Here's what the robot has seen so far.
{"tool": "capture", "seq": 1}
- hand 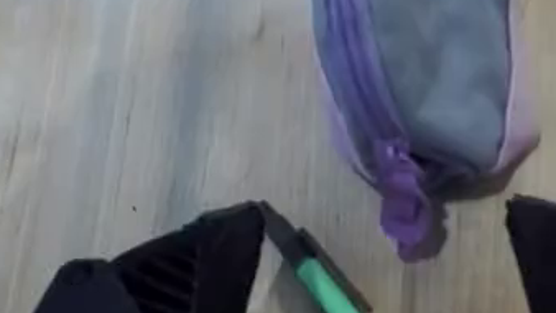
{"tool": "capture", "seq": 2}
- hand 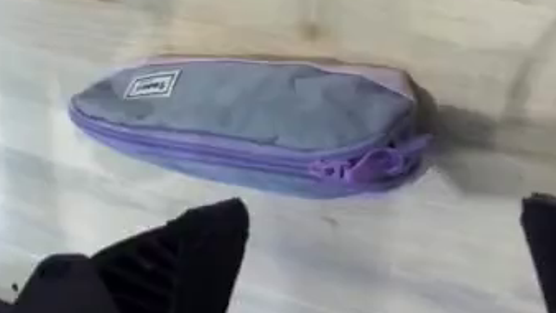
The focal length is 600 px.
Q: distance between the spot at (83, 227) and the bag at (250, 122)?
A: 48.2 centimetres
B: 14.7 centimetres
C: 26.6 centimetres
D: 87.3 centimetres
C
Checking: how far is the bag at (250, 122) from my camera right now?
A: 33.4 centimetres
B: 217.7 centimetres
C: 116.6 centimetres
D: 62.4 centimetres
A
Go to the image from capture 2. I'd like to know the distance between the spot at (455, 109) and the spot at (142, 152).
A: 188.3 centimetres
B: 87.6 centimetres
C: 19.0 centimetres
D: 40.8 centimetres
C
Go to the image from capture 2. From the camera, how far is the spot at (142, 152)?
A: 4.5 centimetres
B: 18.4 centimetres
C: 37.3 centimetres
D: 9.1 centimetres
C
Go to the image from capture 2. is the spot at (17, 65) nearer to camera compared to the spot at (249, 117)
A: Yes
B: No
B
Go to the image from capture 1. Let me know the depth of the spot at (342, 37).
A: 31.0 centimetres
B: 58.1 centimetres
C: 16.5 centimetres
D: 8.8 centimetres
C
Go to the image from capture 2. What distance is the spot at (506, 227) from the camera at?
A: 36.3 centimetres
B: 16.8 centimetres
A
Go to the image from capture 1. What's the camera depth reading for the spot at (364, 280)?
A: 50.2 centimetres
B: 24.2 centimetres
B
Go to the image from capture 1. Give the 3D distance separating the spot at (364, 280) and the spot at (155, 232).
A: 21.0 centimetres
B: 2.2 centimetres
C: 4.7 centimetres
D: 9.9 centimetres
D
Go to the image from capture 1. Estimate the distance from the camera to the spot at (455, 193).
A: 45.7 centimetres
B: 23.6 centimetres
B
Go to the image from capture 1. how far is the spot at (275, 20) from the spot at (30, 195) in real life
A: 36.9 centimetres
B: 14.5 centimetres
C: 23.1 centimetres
B
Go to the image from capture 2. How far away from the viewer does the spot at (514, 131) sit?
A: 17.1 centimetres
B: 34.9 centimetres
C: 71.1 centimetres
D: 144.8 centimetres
B
